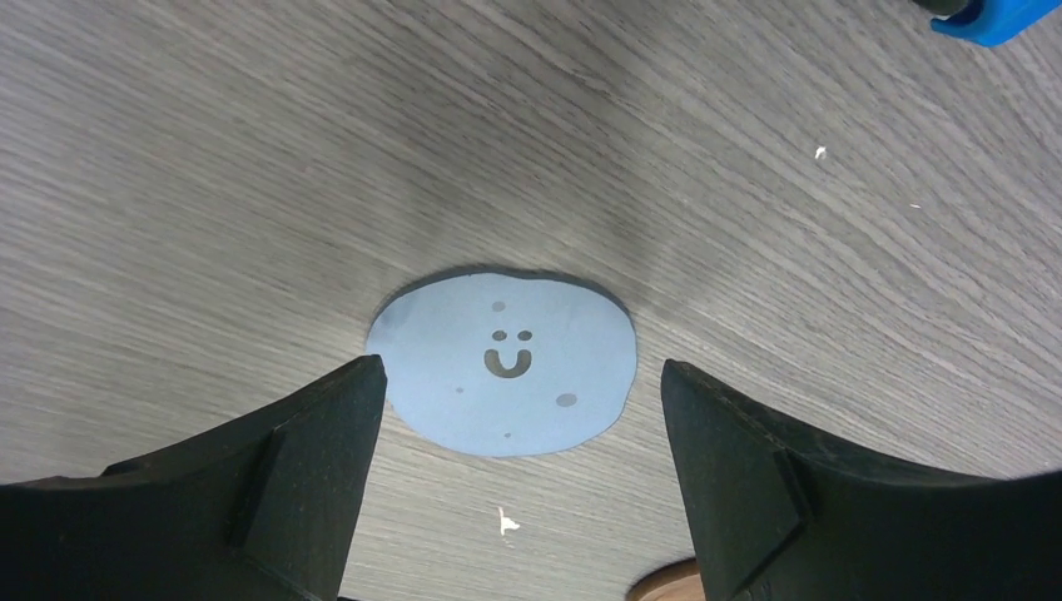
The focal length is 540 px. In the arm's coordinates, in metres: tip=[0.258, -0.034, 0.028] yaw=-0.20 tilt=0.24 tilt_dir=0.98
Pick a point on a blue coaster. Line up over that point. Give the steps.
Blue coaster: at (506, 349)
Going straight down, the gripper lands at: (515, 332)
Error right in the picture ≈ -0.003 m
Error up in the picture ≈ -0.008 m
Picture right, in the arm's axes = (cos(yaw), sin(yaw)) = (cos(-0.20), sin(-0.20)) = (0.980, -0.199)
Picture up, in the arm's axes = (-sin(yaw), cos(yaw)) = (0.199, 0.980)
Move = error right × picture right + error up × picture up = -0.003 × (0.980, -0.199) + (-0.008) × (0.199, 0.980) = (-0.005, -0.007) m
Goal = tip + move = (0.258, -0.034) + (-0.005, -0.007) = (0.253, -0.041) m
Distance to move = √((-0.005)² + (-0.007)²) = 0.009 m
Lined up already (within 0.02 m)? 0.009 < 0.02, so yes
